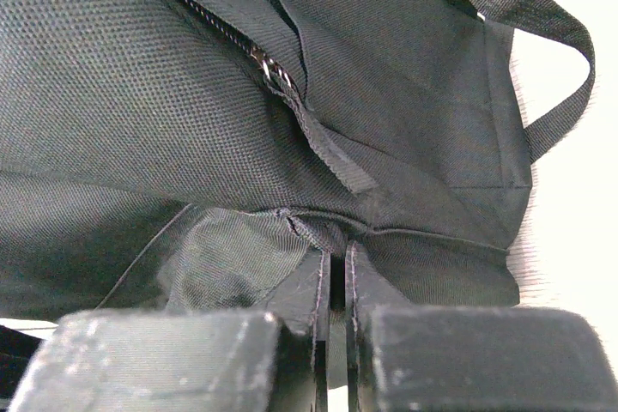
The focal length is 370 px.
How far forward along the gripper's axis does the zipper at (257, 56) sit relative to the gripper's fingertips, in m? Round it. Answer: 0.02 m more.
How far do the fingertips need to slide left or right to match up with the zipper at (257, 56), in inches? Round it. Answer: For the zipper at (257, 56): 1 in left.
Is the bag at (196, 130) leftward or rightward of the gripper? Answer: Left, judging by the image.
